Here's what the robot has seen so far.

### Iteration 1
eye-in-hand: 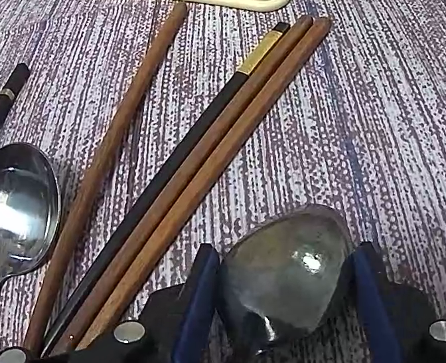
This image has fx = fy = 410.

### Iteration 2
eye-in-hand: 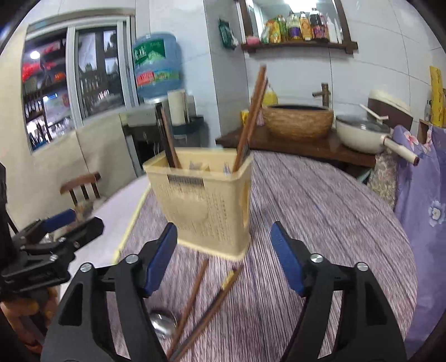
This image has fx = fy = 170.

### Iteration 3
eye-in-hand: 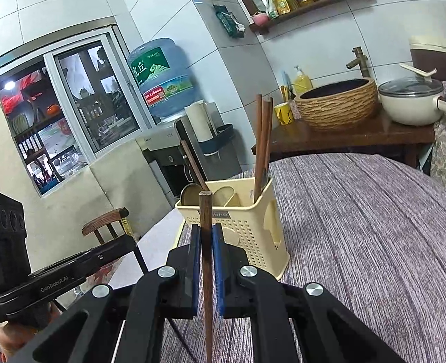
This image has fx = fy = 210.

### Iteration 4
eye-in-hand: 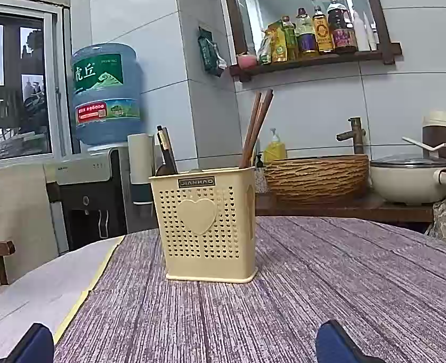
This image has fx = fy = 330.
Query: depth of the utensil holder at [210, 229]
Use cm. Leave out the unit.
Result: 43.9
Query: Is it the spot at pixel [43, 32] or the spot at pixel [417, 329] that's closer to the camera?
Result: spot at pixel [417, 329]
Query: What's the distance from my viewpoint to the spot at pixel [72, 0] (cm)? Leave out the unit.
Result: 127.2
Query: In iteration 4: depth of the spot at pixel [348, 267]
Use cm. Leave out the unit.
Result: 44.5
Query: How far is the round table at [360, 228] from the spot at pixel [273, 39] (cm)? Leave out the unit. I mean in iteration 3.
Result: 111.5
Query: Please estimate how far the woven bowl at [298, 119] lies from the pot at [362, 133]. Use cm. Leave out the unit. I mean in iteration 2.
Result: 28.1
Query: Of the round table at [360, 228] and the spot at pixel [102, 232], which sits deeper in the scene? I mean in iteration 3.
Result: spot at pixel [102, 232]
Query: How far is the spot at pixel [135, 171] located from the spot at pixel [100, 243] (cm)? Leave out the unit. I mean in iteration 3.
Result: 42.5
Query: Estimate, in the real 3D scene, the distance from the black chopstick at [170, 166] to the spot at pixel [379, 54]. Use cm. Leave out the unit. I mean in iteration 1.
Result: 10.8
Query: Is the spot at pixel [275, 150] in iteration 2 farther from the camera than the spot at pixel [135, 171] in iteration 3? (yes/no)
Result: no
